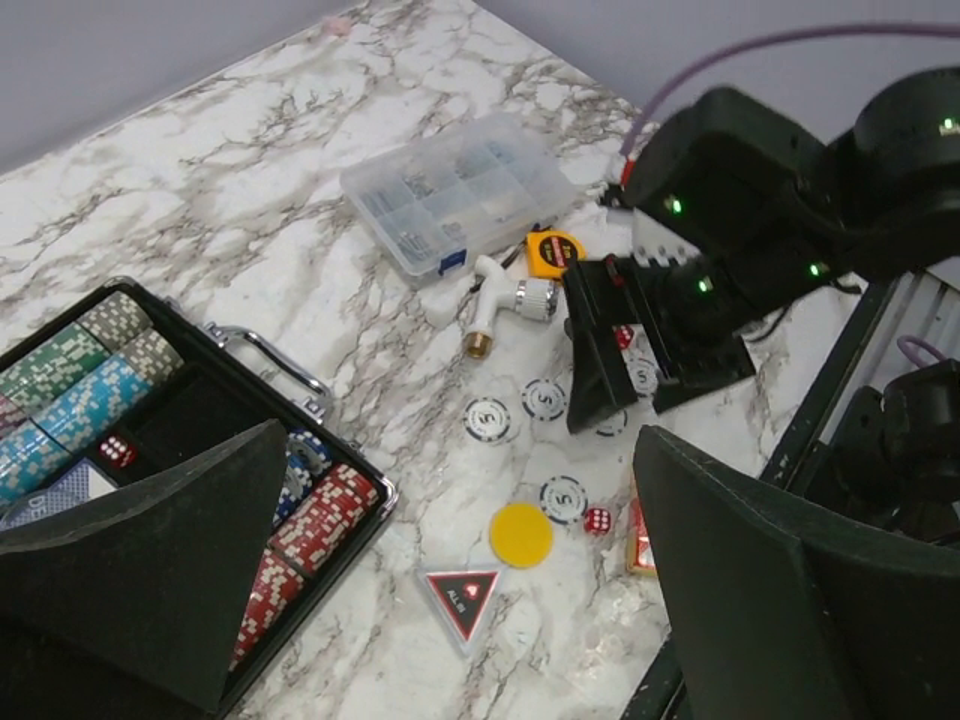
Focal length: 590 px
<question>What side-to-side motion aligns the claw with the black case at pixel 201,345?</question>
<answer>21.3 cm to the left.</answer>
<question>How far apart sideways are the gripper tips and the die at pixel 597,521, and in what direction?</question>
<answer>9.7 cm to the right.</answer>
<question>Along the approach axis only, how far from the fingertips to the die at pixel 597,521?</question>
<answer>Roughly 12.4 cm.</answer>
